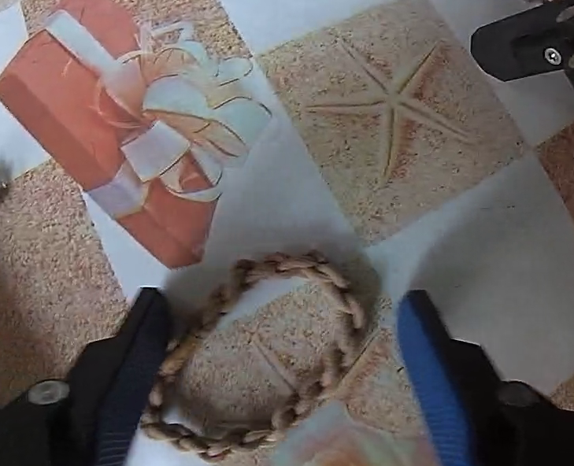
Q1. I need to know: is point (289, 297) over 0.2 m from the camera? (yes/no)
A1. No

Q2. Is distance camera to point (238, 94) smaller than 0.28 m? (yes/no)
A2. Yes

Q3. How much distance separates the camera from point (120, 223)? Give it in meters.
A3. 0.128 m

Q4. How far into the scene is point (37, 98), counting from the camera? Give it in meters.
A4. 0.133 m

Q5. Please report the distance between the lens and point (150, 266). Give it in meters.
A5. 0.126 m

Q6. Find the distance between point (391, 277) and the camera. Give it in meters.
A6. 0.127 m

